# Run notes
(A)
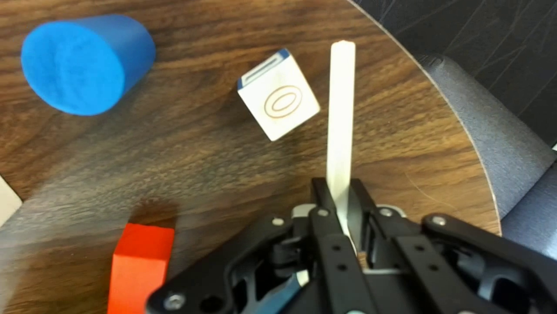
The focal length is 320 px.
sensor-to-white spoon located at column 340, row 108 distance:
15.2 cm.
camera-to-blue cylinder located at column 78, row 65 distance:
10.3 cm.
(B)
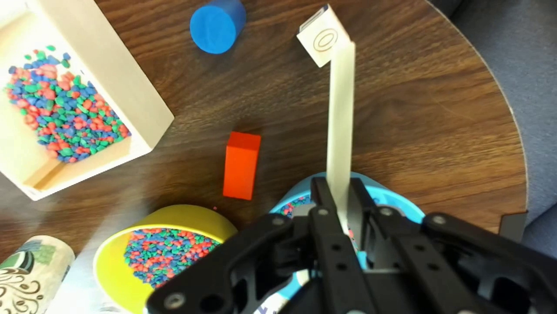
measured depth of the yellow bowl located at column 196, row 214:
33.4 cm.
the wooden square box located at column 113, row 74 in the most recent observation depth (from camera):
24.5 cm.
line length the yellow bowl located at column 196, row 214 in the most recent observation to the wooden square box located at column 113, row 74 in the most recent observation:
15.7 cm.
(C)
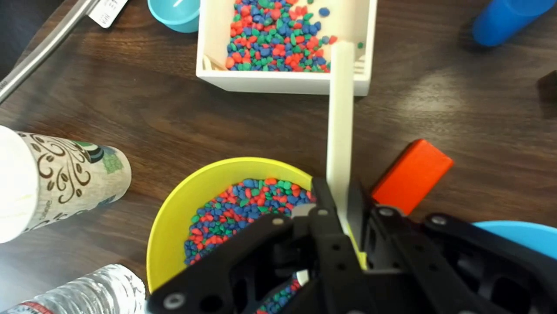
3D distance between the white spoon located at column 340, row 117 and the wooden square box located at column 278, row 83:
11.1 cm.
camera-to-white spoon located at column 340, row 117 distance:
15.2 cm.
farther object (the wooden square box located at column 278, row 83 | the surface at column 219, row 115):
The surface at column 219, row 115.
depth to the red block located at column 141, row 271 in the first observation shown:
18.0 cm.
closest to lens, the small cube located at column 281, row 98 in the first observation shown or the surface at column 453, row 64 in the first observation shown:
The small cube located at column 281, row 98 in the first observation shown.
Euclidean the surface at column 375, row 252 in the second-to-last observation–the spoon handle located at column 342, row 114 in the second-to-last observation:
6.6 cm.
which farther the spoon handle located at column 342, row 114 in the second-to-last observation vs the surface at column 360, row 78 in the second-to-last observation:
The surface at column 360, row 78 in the second-to-last observation.
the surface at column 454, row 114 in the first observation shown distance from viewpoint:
20.3 cm.
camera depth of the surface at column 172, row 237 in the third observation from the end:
20.1 cm.
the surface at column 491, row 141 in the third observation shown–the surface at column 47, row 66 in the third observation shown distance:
45.4 cm.
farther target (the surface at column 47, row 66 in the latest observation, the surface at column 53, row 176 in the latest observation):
The surface at column 47, row 66 in the latest observation.
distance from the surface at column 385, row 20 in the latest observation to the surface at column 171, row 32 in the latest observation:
20.6 cm.
